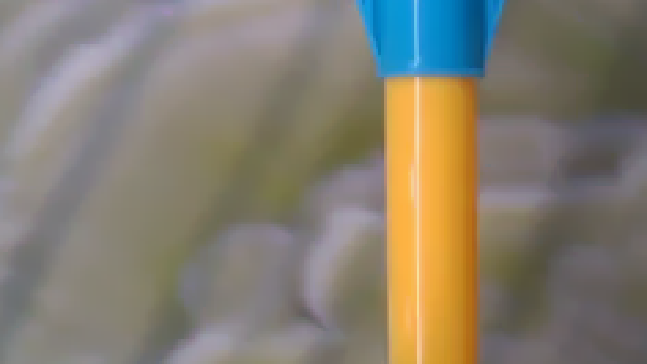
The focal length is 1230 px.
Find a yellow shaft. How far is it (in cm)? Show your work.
Pixel: (431, 105)
Edge pixels: (389, 279), (476, 278)
Apparent size = √((476 − 389)² + (279 − 278)²) = 87 px
Real size ≈ 1.1 cm
Depth = focal length × real size ÷ apparent size = 1230 × 1.1 ÷ 87 = 15.6 cm
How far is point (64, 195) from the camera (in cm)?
33.3
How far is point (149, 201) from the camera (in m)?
0.334
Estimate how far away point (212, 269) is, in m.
0.333
